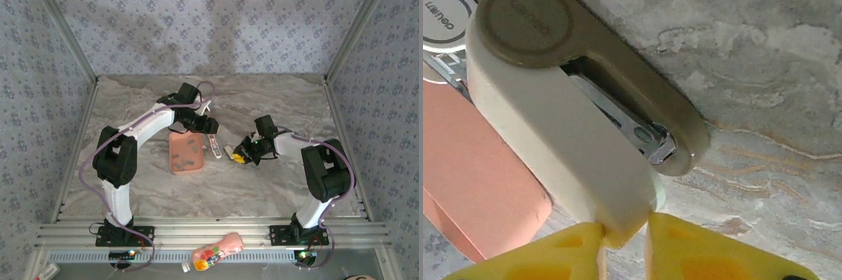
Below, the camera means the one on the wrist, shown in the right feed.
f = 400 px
<question>What planar nudge makes the fingers point straight at the pinched stapler near (550,114) (centimeters)? Answer in a sentence.</question>
<answer>Pointing the fingers straight at the pinched stapler near (550,114) calls for a shift of 1.7 centimeters left and 2.7 centimeters up.</answer>
<question>Operator check: the tray near (448,155) left or right of TCP? Answer in a sentence.</question>
<answer>To bring the tool in line with the tray near (448,155), nudge it left.</answer>
